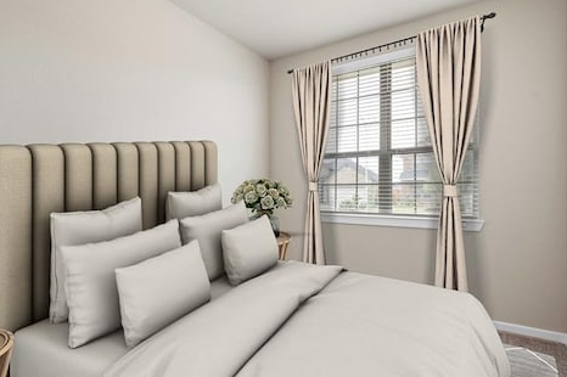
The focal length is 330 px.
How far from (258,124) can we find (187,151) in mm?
1287

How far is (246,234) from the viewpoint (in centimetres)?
207

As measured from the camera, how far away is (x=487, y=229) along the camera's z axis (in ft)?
8.89

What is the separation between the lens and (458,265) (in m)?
2.65

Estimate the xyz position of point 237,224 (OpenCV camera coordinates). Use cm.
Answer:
(-32, 25, 232)

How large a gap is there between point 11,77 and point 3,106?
0.17 meters

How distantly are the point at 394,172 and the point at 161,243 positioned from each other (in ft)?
7.59

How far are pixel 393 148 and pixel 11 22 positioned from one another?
2.96 meters

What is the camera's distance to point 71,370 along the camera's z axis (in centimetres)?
129

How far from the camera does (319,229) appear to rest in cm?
344

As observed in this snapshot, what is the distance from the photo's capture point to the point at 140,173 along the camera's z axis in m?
2.28

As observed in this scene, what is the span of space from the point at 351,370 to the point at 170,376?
1.87 ft

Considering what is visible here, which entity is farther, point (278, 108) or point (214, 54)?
point (278, 108)

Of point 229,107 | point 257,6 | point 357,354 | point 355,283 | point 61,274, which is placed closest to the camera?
point 357,354

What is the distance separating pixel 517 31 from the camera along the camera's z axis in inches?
100

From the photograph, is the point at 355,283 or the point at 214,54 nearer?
the point at 355,283

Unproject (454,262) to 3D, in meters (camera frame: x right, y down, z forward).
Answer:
(1.43, 0.61, 2.70)

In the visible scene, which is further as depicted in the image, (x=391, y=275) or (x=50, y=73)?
(x=391, y=275)

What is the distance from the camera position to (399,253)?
3.12 meters

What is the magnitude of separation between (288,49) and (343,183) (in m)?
1.60

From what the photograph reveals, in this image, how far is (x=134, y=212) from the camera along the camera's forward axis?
1912 mm

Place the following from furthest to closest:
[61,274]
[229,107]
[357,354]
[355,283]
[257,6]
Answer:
[229,107] > [257,6] > [355,283] > [61,274] > [357,354]

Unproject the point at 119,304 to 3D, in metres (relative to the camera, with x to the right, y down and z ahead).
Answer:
(-0.72, 0.51, 1.45)
